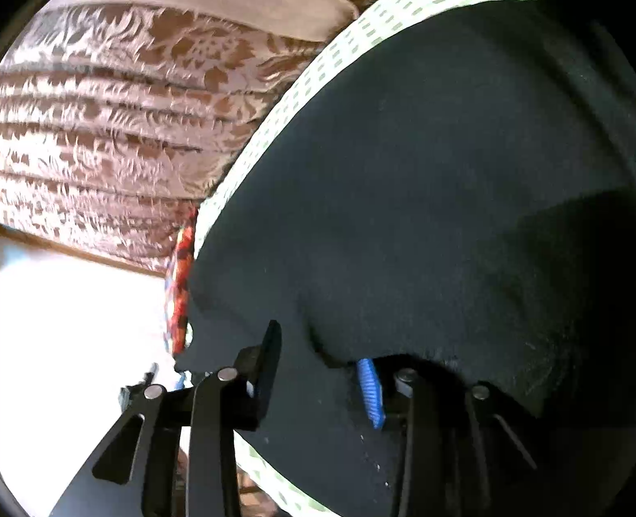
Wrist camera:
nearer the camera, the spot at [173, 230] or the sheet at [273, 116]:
the sheet at [273, 116]
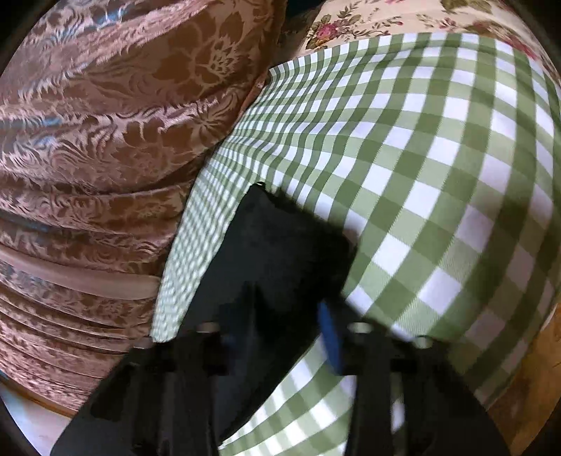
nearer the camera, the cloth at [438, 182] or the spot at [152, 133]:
the cloth at [438, 182]
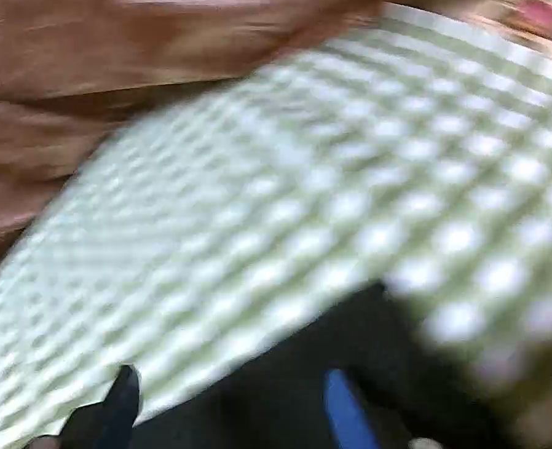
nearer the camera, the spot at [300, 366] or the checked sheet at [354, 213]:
the spot at [300, 366]
